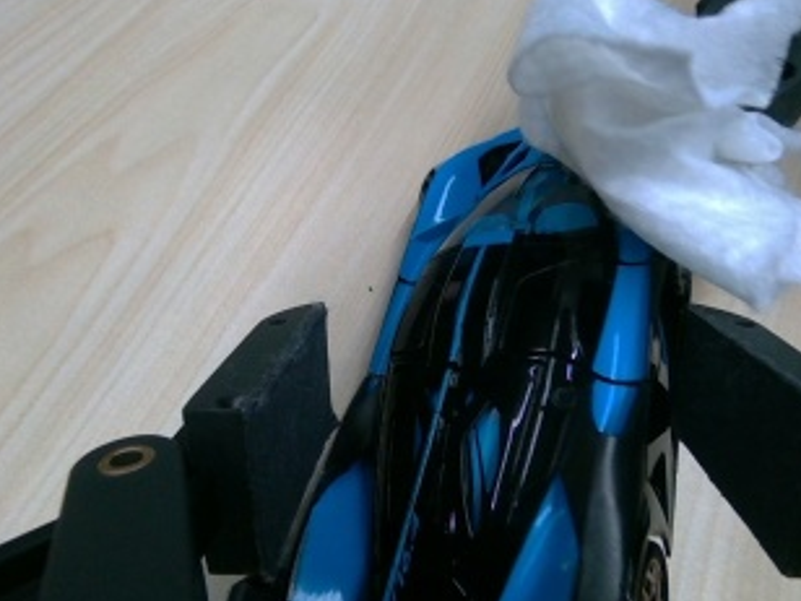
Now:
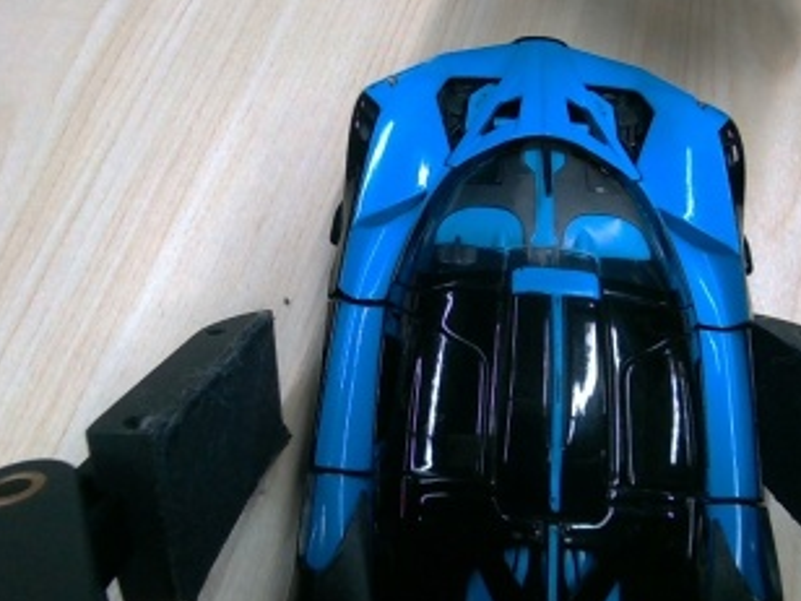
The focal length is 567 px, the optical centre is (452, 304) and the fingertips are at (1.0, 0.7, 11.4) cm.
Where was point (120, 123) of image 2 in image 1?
[268, 156]
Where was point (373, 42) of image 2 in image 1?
[448, 127]
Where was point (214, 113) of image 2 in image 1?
[333, 159]
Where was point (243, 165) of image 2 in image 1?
[349, 196]
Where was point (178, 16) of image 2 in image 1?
[314, 92]
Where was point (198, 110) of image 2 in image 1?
[322, 156]
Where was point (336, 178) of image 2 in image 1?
[412, 213]
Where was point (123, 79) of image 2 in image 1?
[272, 128]
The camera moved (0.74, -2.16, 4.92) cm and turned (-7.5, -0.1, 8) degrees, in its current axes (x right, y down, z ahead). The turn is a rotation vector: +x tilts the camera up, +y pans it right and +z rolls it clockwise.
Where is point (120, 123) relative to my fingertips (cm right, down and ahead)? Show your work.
In image 1: (268, 156)
Lens distortion: small
Corrected for the turn = (268, 156) rotated by (7.5, 0.1, -8) degrees = (237, 103)
Shift in x = 237 - 120 = 117 px
Pixels from centre = 237 - 452 = -215 px
Depth = (focal length · move right - pixels from centre · move ahead) / shift = (567 · 0.74 - (-215) · 4.92) / 117 = (419.58 - (-1057.8)) / 117 = 1477.38 / 117 = 12.6 cm
Right of the camera = (x - centre x) · depth / focal length = (120 - 452) · 12.6 / 567 = -7.4 cm
Down from the camera = (y - centre y) · depth / focal length = (123 - 304) · 12.6 / 567 = -4.0 cm
From the fingertips = (right, down, depth) - fingertips = (-7.4, -4.0, 12.6) - (1.0, 0.7, 11.4) = (-8.4, -4.7, 1.2) cm
If I closed now, would that point be between the fingertips? no
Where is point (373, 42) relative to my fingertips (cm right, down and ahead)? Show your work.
In image 1: (448, 127)
Lens distortion: small
Corrected for the turn = (448, 127) rotated by (7.5, 0.1, -8) degrees = (418, 44)
Shift in x = 418 - 373 = 45 px
Pixels from centre = 418 - 452 = -34 px
Depth = (focal length · move right - pixels from centre · move ahead) / shift = (567 · 0.74 - (-34) · 4.92) / 45 = (419.58 - (-167.28)) / 45 = 586.86 / 45 = 13.0 cm
Right of the camera = (x - centre x) · depth / focal length = (373 - 452) · 13.0 / 567 = -1.8 cm
Down from the camera = (y - centre y) · depth / focal length = (42 - 304) · 13.0 / 567 = -6.0 cm
From the fingertips = (right, down, depth) - fingertips = (-1.8, -6.0, 13.0) - (1.0, 0.7, 11.4) = (-2.8, -6.7, 1.6) cm
If I closed now, would that point be between the fingertips? no
